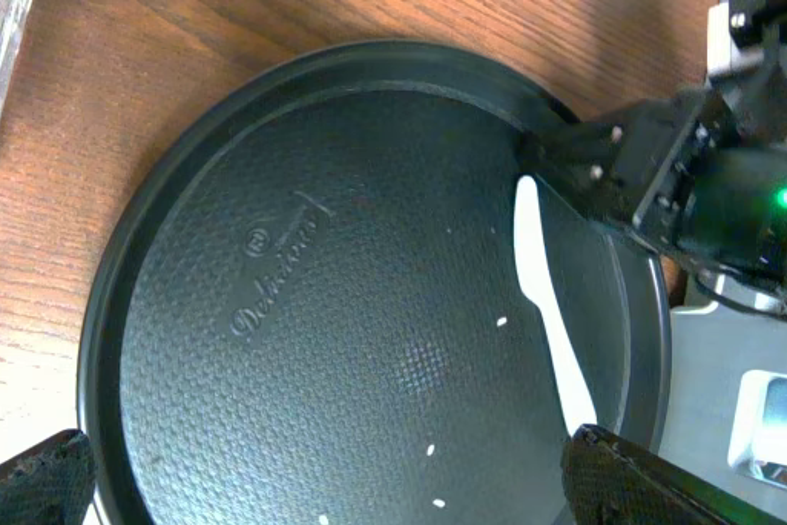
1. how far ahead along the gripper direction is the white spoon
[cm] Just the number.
21.8
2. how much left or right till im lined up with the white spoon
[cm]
right by 12.4
